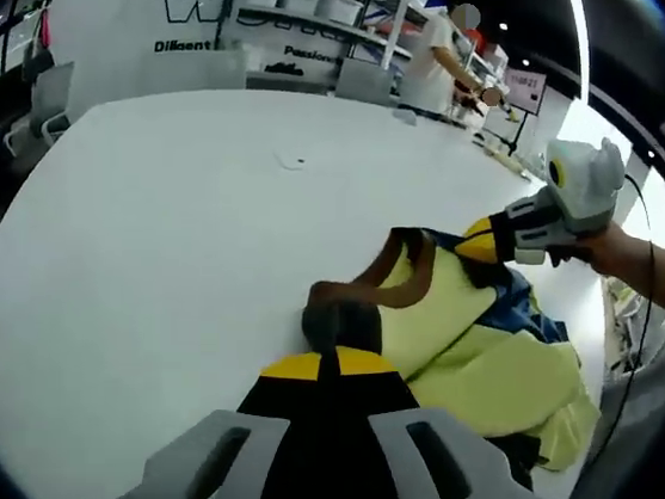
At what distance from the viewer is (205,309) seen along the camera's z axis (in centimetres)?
16.1

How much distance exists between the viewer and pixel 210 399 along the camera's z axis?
119 mm

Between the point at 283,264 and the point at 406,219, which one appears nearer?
the point at 283,264

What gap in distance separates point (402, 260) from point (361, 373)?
0.165 m

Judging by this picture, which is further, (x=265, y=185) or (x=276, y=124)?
(x=276, y=124)

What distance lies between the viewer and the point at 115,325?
0.406 feet

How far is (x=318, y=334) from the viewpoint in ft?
0.433

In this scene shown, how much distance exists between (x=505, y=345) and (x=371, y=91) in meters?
2.342

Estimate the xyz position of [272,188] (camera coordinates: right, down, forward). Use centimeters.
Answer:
(-7.2, -7.4, 29.3)

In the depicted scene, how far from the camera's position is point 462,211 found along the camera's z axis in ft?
1.298

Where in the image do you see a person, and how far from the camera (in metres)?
(433, 48), 1.000 metres

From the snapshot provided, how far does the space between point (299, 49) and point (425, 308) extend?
2798 millimetres

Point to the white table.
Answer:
(159,238)

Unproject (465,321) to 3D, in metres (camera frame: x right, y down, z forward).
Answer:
(0.102, 0.056, 0.170)

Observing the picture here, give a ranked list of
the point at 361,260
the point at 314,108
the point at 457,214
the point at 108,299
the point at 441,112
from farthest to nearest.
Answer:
the point at 441,112
the point at 314,108
the point at 457,214
the point at 361,260
the point at 108,299

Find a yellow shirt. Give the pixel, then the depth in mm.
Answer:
(470, 333), 165 mm

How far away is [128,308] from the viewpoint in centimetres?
13.7

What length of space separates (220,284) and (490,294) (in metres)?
0.230

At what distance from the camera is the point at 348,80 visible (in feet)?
5.822

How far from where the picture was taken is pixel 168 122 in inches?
15.20

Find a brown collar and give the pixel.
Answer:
(353, 296)
